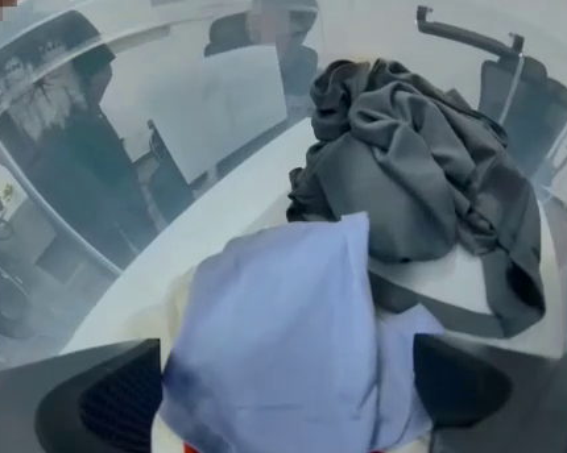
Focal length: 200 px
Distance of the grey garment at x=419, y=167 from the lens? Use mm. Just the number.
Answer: 178
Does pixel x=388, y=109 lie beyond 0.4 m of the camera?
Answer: no
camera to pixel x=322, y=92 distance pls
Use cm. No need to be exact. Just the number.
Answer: 24
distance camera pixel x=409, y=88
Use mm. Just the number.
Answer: 202
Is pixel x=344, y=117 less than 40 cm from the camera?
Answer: yes
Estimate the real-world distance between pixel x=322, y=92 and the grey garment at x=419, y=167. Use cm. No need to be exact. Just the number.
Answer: 16
